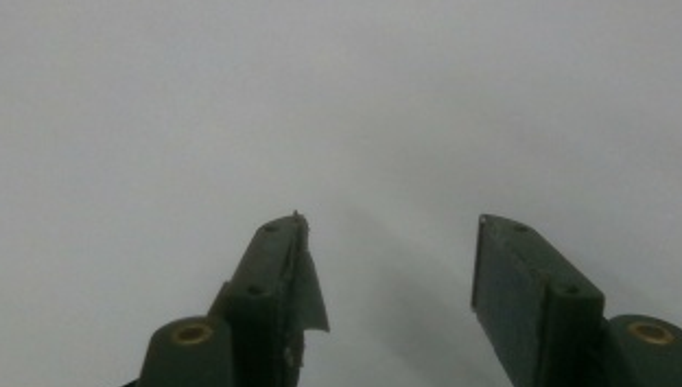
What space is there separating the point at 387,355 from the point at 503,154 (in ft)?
0.25

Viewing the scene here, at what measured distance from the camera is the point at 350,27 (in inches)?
7.19

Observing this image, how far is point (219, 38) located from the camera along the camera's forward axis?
0.609 feet

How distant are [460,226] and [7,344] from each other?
14.6cm

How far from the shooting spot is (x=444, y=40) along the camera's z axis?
0.581 feet

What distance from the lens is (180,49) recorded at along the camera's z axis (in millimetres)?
185

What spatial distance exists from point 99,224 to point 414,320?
0.354 feet

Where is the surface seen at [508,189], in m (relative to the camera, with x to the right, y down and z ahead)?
(0.054, -0.001, 0.152)

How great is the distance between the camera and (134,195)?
6.38 inches

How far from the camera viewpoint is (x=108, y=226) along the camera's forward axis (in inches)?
6.24

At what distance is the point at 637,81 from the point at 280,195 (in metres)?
0.13

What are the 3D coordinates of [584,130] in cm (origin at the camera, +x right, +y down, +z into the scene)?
(8.1, -2.1, 15.8)

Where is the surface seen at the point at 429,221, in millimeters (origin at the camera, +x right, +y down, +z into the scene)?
(28, 9, 150)

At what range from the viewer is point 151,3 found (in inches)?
7.71

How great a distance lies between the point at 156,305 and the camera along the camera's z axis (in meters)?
0.15

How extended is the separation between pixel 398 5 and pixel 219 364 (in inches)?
6.25

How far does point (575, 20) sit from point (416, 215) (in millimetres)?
98

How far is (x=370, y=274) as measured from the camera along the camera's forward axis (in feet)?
0.47
